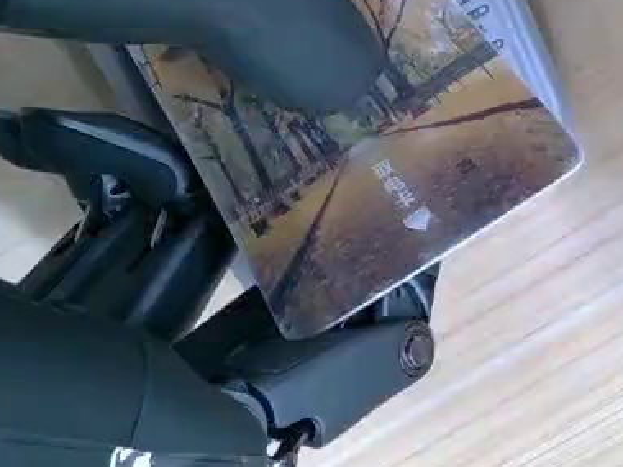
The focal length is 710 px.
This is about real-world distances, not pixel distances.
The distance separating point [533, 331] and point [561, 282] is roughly 1.7 cm.
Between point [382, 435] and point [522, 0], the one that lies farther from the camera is point [382, 435].
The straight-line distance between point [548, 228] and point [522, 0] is 6.3 cm.
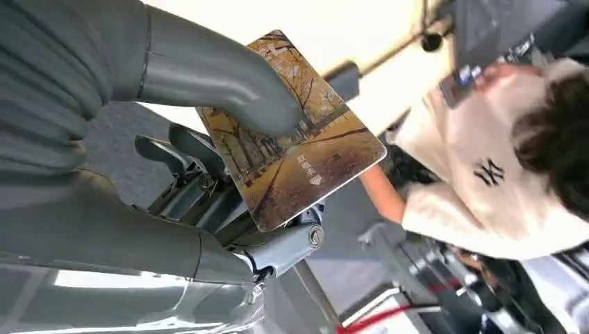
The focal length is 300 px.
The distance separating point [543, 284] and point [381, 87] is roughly 177.0 cm.
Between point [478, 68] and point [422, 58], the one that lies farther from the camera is point [478, 68].
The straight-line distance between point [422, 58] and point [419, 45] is 3.6 cm.
